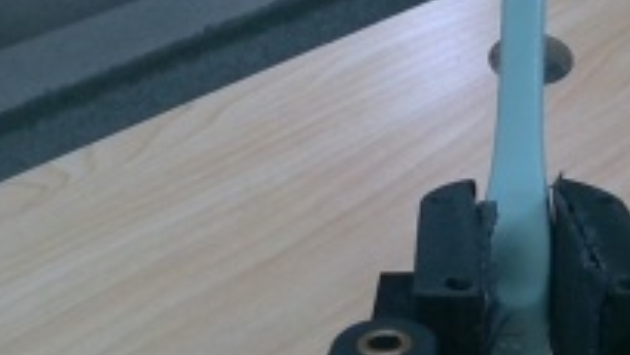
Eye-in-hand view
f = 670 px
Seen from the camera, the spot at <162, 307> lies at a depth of 30.9cm.
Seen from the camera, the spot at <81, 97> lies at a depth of 140.4cm.
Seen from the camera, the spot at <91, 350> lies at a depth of 30.0cm.
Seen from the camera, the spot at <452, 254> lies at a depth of 8.4cm.
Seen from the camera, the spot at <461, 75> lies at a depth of 38.1cm.
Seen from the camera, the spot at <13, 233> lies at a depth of 35.3cm.
